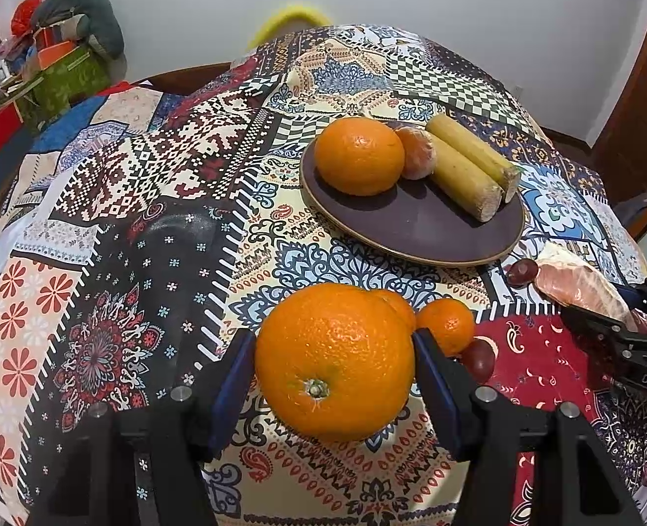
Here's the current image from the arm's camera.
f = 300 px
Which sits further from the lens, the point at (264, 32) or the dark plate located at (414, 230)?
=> point at (264, 32)
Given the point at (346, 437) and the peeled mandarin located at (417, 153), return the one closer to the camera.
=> point at (346, 437)
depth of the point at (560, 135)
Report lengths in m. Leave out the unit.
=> 1.523
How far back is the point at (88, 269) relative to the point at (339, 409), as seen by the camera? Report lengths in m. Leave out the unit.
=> 0.105
